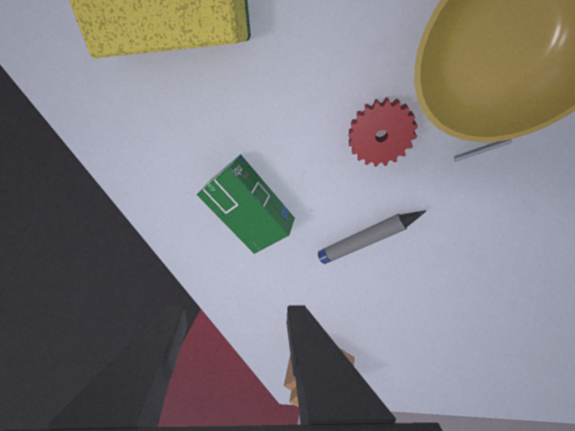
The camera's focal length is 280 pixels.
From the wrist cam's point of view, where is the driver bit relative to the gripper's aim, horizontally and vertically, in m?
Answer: Go 0.158 m to the right and 0.057 m up.
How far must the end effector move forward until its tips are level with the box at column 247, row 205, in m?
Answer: 0.117 m from the fingertips.
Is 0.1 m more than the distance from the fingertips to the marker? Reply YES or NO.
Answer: NO
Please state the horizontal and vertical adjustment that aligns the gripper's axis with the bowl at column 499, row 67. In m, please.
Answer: Needs 0.147 m to the right and 0.103 m up to point at the bowl.
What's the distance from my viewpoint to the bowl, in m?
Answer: Around 0.158 m.
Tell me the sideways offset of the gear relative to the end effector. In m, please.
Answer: I'd say 0.089 m to the right.
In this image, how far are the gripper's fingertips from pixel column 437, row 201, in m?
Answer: I estimate 0.182 m.
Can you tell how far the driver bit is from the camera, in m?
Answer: It's about 0.185 m away.
